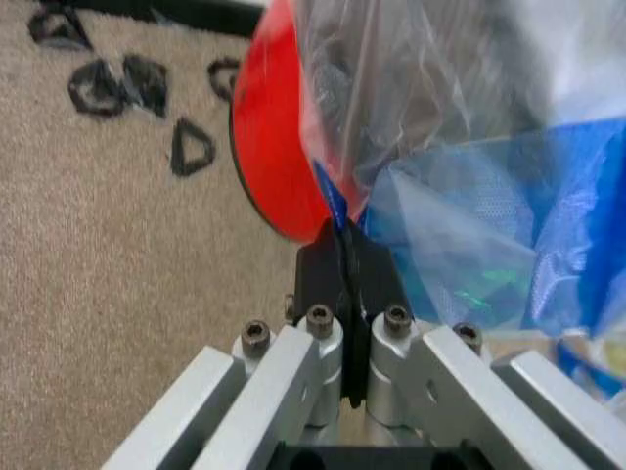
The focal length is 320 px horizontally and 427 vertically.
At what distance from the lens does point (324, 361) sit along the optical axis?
89mm

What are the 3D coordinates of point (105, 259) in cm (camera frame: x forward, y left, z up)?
(36.3, 23.7, -2.1)

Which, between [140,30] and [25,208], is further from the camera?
[140,30]

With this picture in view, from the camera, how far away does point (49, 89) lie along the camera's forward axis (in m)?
0.387

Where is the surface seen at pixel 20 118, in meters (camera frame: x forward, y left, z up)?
(0.366, 0.339, 0.102)

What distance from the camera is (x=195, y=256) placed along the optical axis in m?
0.408

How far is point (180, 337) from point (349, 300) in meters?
0.327

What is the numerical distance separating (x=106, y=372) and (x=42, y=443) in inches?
2.56

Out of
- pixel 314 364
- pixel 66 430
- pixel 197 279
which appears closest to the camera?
pixel 314 364

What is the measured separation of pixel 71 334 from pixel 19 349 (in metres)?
0.043

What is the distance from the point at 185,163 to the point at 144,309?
6.19 inches

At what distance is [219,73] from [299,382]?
0.489 metres

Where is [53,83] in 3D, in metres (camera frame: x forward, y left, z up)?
(0.391, 0.321, 0.142)

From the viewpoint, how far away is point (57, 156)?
371 mm

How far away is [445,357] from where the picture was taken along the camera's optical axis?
0.074 meters

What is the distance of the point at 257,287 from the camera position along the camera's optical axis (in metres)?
0.433

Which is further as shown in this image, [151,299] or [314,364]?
[151,299]

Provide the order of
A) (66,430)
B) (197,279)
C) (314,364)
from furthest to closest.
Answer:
(197,279)
(66,430)
(314,364)

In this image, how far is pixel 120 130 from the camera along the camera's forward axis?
0.410 metres

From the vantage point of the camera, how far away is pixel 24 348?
1.032ft

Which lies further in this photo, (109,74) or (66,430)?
(109,74)

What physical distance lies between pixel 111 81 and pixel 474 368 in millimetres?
496

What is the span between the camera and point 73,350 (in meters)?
0.329
